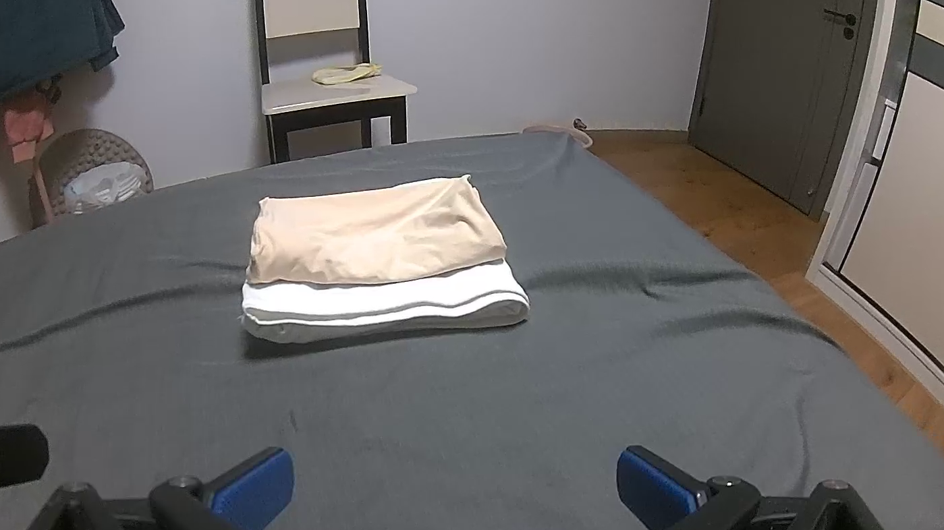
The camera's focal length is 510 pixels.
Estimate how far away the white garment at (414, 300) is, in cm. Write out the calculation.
Actual span ≈ 19.3 cm
Opposite edges: (244, 316), (523, 291)
Apparent span = √((523 − 244)² + (316 − 291)²) = 280 px
Distance from the camera = focal length × actual span ÷ apparent span = 510 × 19.3 ÷ 280 = 35.2 cm
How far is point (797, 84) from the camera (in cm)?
180.5
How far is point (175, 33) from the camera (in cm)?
125.2
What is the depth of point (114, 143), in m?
1.354
